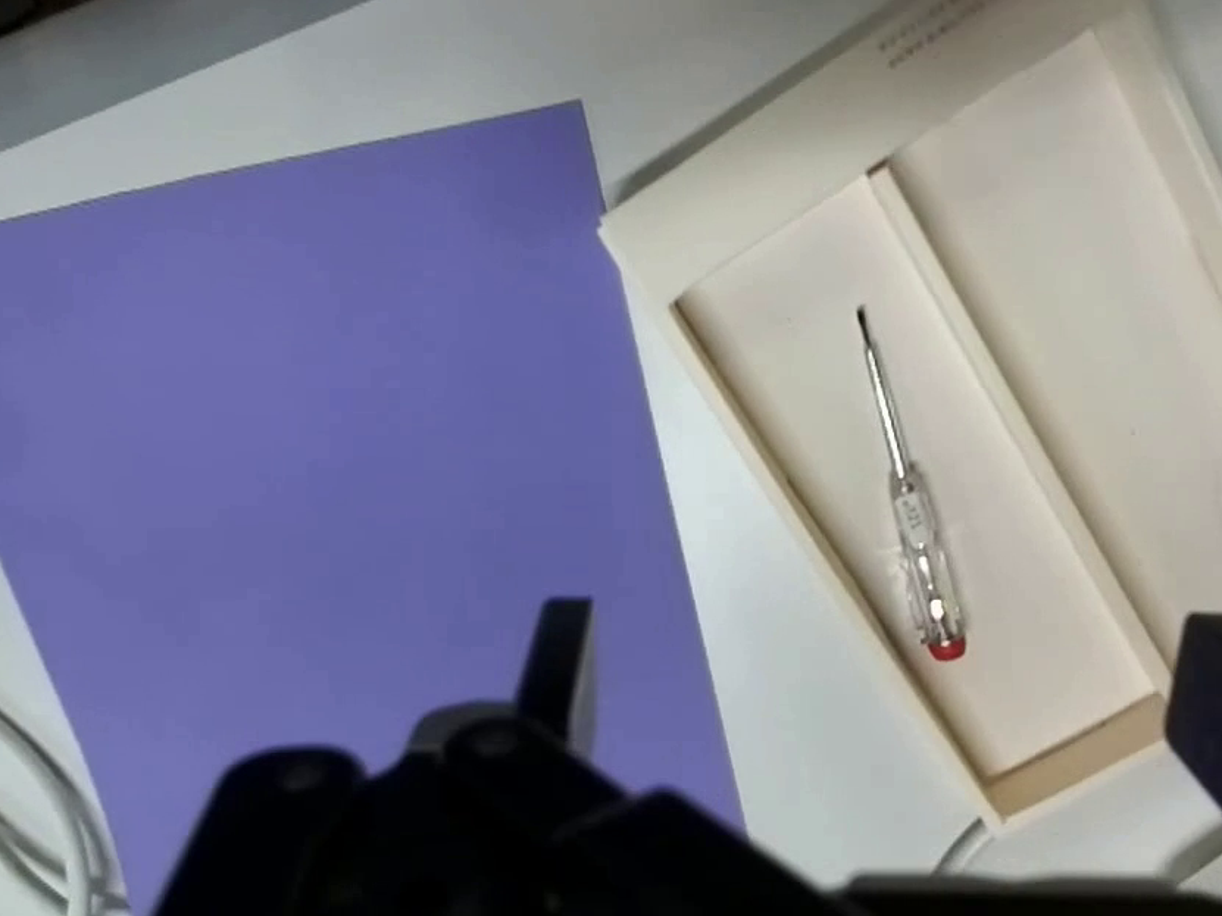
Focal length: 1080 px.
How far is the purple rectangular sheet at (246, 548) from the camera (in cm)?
42.4
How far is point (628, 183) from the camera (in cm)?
38.2
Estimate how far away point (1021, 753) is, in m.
0.447
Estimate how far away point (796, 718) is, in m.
0.447
